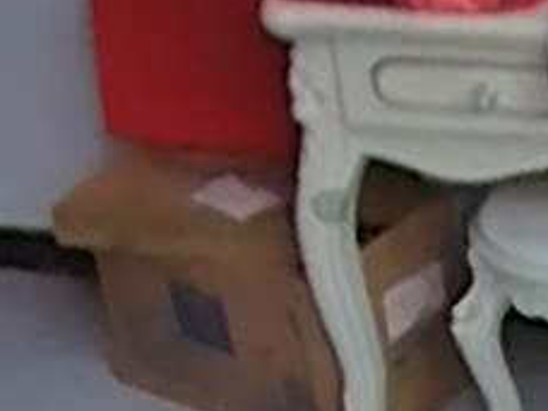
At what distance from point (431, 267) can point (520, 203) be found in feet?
1.027

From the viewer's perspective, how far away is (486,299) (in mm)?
2104

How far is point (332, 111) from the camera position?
2032mm

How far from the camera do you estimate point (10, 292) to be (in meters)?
2.628

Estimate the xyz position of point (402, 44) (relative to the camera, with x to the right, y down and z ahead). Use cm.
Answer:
(15.5, -19.5, 191.6)

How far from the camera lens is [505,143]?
1.925 m

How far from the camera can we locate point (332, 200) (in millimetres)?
2059

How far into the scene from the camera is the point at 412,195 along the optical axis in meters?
2.248

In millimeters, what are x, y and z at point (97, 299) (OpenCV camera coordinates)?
(-265, 141, 2470)

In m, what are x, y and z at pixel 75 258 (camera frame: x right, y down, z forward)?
(-0.297, 0.079, 2.469)

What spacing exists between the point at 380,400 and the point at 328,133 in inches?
18.61

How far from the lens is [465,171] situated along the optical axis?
197.7 cm

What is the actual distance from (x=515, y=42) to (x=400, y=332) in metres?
0.640

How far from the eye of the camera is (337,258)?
6.840 feet

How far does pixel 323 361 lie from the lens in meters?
2.183
